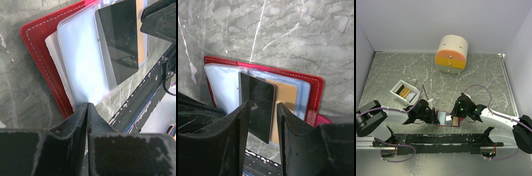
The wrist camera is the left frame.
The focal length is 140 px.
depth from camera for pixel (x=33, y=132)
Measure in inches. The z-distance from the camera to pixel (x=33, y=132) is 1.4 in.
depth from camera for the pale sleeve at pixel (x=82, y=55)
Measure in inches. The z-distance from the camera to the pale sleeve at pixel (x=82, y=55) is 4.7 in.
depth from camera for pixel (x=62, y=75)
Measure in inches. The z-distance from the camera to pixel (x=62, y=75) is 4.4 in.
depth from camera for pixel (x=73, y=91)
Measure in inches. The z-distance from the camera to pixel (x=73, y=91) is 5.0 in.
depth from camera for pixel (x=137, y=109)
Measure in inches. The z-distance from the camera to pixel (x=137, y=109) is 10.4 in.
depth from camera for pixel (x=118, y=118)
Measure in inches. The z-distance from the camera to pixel (x=118, y=118) is 8.8 in.
